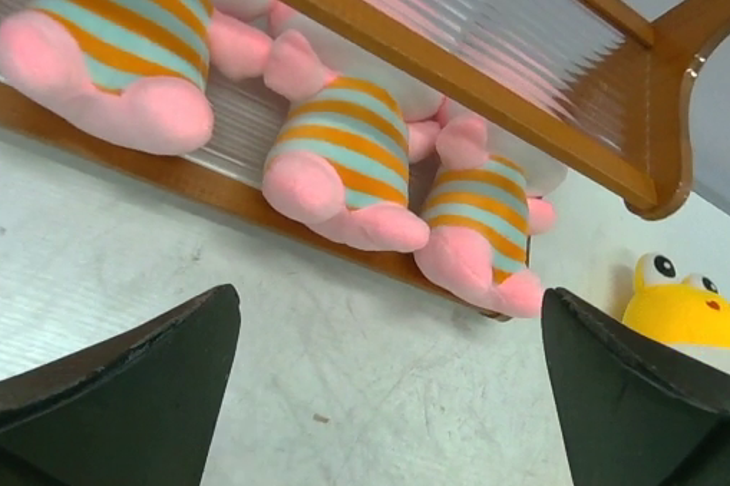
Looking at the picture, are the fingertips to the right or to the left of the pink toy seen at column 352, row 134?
right
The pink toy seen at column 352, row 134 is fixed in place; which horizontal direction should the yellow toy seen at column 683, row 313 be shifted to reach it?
left
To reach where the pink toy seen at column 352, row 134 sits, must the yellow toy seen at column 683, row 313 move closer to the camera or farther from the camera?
closer
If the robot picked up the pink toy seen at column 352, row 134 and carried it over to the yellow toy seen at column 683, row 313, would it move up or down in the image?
down
